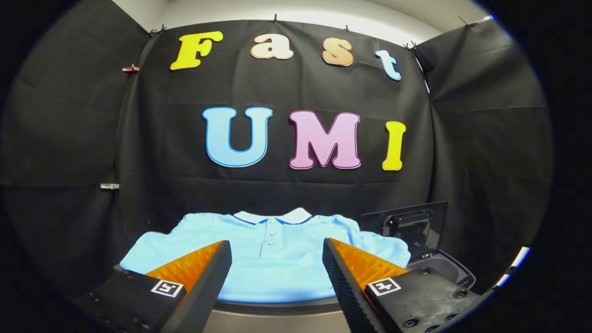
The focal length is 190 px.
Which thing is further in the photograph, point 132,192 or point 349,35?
point 349,35

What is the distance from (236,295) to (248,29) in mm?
1327

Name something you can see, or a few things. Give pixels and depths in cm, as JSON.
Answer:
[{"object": "washer", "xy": [427, 249], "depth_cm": 47.9}]

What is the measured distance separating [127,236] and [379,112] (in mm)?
1689

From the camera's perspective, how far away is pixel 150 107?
0.763 meters

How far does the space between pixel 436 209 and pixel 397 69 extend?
3.477ft

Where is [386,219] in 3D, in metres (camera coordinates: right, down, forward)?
(0.251, 0.166, 0.473)

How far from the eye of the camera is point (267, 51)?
0.874m

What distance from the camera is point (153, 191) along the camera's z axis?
77.4 cm

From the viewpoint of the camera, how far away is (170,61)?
0.772 m

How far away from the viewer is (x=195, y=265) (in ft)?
0.317

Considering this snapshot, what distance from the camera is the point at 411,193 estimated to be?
100.2 centimetres

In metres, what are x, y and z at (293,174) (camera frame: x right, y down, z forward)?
(-0.012, 0.041, 0.894)

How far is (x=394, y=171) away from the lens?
983 millimetres

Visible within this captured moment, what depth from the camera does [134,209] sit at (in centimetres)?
74.6

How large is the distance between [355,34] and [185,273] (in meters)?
1.495

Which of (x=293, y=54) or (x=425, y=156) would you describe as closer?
(x=293, y=54)

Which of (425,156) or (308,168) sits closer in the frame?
(308,168)
